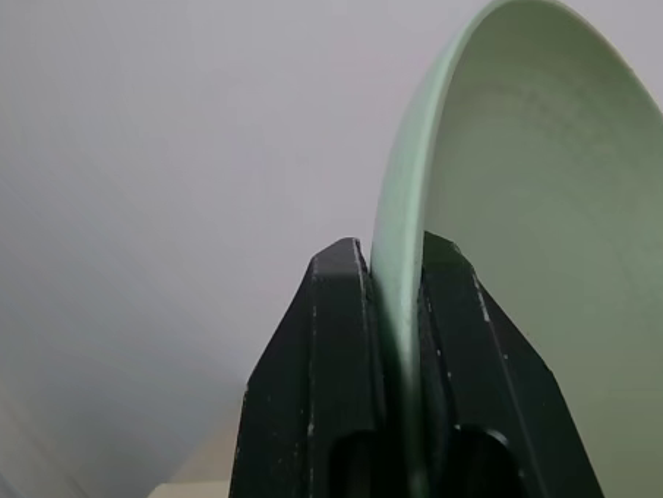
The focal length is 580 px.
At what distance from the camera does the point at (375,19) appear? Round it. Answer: Depth: 54 cm.
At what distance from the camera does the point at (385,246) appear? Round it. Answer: Depth: 8 cm.
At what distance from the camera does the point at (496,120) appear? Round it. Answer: Depth: 15 cm.
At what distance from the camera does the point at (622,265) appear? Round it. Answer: Depth: 19 cm.
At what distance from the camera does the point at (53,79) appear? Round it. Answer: Depth: 81 cm.
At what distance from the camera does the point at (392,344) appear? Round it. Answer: Depth: 7 cm.
